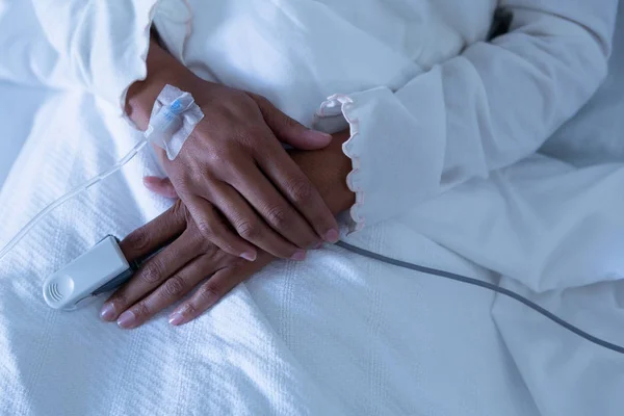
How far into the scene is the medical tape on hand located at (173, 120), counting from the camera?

I'd estimate 66.8 centimeters.

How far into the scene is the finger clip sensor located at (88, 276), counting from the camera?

I'd estimate 64.6 centimeters.

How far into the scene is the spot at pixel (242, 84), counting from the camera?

I'd estimate 70.1 centimeters.

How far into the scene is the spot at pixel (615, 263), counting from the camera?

I'd estimate 69.5 centimeters.

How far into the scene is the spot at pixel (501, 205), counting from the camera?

I'd estimate 72.7 centimeters.

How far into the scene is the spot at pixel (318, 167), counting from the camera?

I'd estimate 67.0 centimeters.

